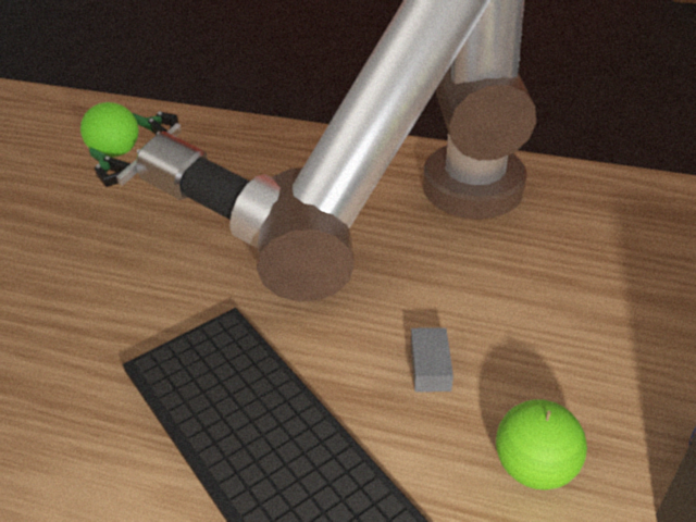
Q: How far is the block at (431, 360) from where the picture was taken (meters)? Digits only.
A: 0.719
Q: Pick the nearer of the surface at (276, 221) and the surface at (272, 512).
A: surface at (272, 512)
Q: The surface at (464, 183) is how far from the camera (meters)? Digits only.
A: 0.916
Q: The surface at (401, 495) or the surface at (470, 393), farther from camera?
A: surface at (470, 393)
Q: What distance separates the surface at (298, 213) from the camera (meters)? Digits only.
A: 0.742
